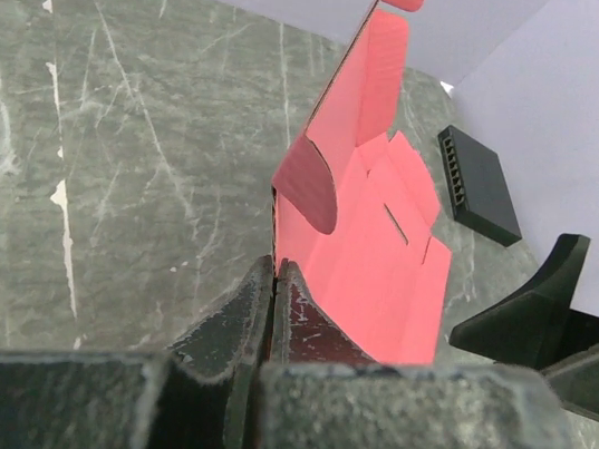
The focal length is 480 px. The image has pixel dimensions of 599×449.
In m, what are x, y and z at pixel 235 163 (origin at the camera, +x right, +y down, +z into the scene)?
(-0.058, -0.056, 0.439)

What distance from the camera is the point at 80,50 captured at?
40.4cm

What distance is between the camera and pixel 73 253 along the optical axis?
0.314m

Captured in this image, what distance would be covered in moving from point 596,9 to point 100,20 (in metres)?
0.659

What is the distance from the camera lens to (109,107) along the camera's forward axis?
39.0cm

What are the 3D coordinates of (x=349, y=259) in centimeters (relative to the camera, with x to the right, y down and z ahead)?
(2.6, 1.8, 24.9)

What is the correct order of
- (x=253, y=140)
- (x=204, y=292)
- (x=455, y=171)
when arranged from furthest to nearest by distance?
1. (x=455, y=171)
2. (x=253, y=140)
3. (x=204, y=292)

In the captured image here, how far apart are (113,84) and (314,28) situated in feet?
1.083

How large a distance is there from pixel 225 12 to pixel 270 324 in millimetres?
537

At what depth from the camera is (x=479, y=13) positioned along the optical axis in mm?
706

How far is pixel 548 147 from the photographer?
0.718 meters

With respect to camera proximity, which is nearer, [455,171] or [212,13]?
[212,13]

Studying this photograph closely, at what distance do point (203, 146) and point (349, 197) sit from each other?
0.209 metres

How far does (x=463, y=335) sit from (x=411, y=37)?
0.532m

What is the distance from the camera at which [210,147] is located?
1.413 feet

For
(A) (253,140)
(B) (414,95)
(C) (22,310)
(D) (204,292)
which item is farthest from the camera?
(B) (414,95)

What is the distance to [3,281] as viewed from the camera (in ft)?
0.926

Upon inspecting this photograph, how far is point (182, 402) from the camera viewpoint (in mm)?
42

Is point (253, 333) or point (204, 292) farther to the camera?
point (204, 292)

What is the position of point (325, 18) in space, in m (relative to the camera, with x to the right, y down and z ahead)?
(0.034, -0.274, 0.632)

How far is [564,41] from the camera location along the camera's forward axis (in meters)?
0.701

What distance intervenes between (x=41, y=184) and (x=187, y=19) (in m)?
0.271

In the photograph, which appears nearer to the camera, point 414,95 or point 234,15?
point 234,15
